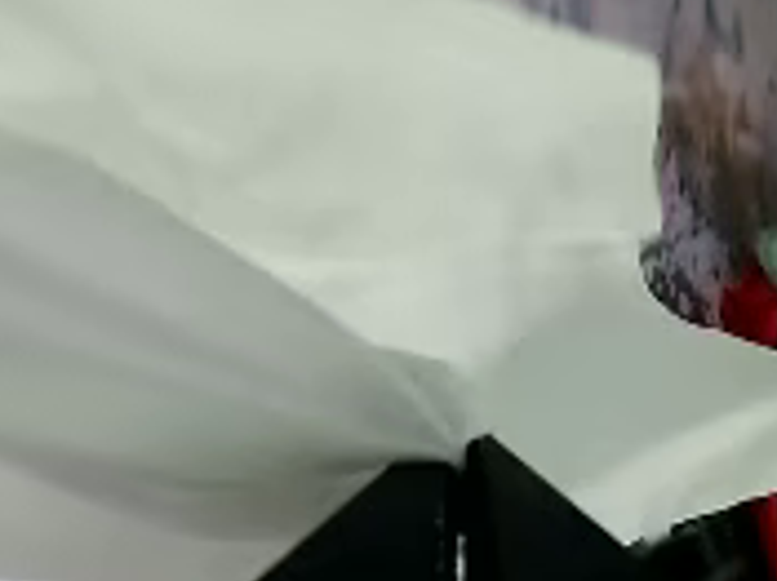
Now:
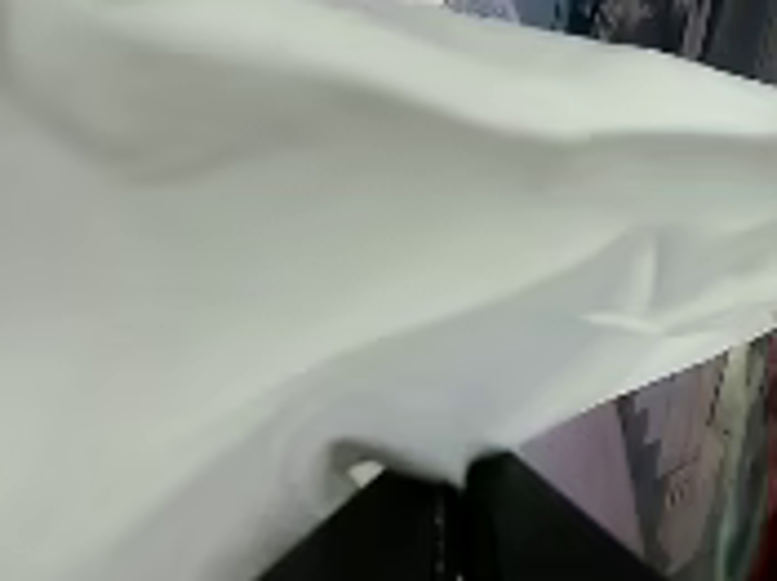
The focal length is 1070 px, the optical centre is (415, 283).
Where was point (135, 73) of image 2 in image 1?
out of view
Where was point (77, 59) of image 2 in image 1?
out of view
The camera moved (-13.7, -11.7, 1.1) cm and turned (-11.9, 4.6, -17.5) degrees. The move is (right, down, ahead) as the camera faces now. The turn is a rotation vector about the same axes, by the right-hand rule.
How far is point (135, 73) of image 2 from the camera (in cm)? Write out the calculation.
Match in image 1: out of view, so can't triangulate
Depth ≈ 23.6 cm
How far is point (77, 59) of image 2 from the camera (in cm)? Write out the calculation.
Match in image 1: out of view, so can't triangulate
Depth ≈ 22.6 cm
